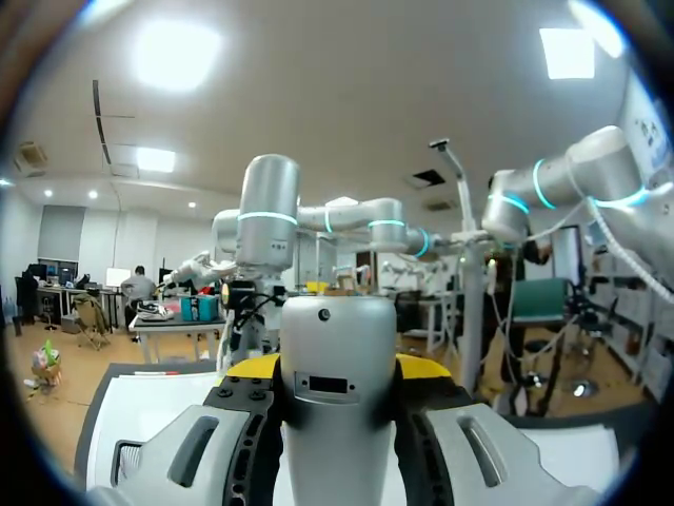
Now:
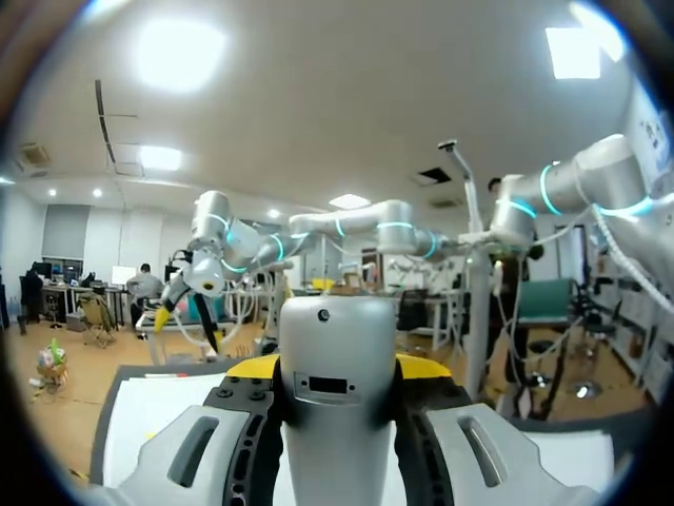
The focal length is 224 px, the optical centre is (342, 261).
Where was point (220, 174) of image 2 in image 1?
[215, 175]
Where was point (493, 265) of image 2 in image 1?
[487, 263]
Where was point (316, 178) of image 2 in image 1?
[310, 180]
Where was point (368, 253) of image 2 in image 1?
[362, 256]
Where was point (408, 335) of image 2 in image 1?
[402, 337]
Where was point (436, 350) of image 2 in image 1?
[431, 352]
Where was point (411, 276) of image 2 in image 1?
[405, 278]
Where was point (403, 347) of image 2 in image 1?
[398, 349]
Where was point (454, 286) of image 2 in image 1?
[448, 288]
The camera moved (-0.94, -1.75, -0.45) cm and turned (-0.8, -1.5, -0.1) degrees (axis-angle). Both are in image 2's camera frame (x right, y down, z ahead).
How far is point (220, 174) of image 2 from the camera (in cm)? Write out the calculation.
Match in image 1: (215, 175)
Lens distortion: too large to triangulate
Depth by eye: about 296.3 cm
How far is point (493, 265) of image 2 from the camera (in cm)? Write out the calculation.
Match in image 1: (487, 263)
Lens distortion: too large to triangulate
Depth by eye: about 89.2 cm
